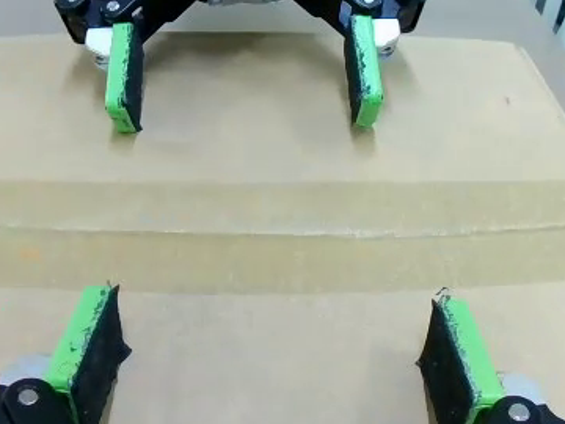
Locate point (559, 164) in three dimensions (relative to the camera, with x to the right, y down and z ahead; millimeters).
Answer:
(112, -18, 211)

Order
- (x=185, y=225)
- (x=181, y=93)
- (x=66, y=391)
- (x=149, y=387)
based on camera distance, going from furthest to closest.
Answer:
(x=181, y=93)
(x=185, y=225)
(x=149, y=387)
(x=66, y=391)

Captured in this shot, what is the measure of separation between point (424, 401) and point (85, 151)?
0.15 metres

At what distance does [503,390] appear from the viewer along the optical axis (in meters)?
0.10

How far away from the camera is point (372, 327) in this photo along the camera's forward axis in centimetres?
16.0

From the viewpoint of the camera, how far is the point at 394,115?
8.91 inches

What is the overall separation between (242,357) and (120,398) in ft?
0.11

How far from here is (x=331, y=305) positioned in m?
0.17

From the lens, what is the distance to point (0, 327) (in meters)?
0.15

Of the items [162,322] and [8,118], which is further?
[8,118]

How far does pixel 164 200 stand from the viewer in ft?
0.62

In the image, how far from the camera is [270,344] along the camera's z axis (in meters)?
0.15

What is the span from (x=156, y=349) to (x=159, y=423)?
2.3 cm

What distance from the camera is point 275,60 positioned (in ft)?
0.81

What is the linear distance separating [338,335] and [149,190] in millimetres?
81

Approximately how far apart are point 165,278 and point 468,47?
0.19 m

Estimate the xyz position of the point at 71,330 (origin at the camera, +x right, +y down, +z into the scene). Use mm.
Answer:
(-45, 26, 115)

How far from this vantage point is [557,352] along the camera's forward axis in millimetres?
153

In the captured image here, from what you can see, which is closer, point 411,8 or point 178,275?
point 178,275

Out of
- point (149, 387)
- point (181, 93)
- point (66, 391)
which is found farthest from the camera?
point (181, 93)

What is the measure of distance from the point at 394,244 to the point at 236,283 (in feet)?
0.17

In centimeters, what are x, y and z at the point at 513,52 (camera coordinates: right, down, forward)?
(11.8, -7.8, 26.5)

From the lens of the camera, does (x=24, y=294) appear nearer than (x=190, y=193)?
Yes
